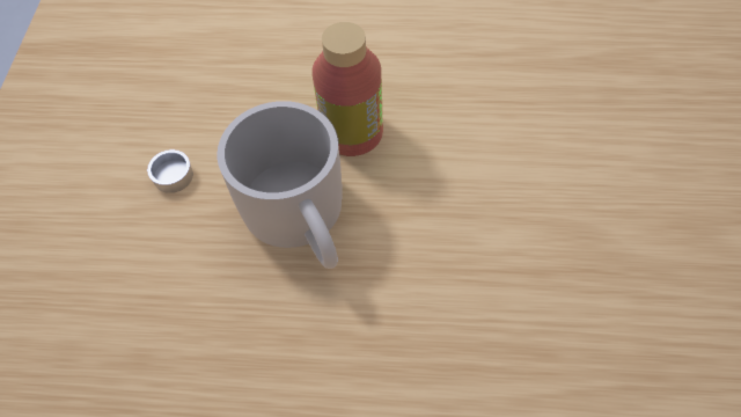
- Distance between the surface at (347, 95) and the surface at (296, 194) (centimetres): 8.6
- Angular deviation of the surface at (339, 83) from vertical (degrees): 31
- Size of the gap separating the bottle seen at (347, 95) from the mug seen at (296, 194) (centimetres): 1.6
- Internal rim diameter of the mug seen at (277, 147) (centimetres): 7.1
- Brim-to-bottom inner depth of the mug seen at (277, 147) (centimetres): 6.4
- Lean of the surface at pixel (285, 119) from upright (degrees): 0
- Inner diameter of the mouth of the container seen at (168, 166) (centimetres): 2.8
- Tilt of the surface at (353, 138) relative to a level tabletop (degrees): 90
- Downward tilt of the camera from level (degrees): 59
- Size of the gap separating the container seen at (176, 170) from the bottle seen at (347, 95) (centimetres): 10.5
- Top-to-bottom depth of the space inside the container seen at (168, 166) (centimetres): 1.0
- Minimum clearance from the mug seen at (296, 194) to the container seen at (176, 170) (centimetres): 4.3
